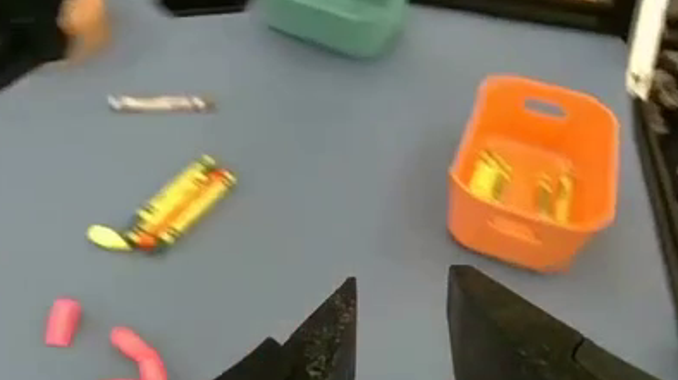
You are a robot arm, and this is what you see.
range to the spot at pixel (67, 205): 40 cm
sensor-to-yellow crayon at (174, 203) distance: 40 cm
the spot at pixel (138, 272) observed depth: 36 cm
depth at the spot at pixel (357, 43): 57 cm
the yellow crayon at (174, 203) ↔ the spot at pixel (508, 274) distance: 24 cm
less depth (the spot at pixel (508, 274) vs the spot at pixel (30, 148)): The spot at pixel (508, 274)
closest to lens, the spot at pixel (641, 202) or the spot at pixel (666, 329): The spot at pixel (666, 329)
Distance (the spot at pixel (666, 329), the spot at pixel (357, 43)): 37 cm
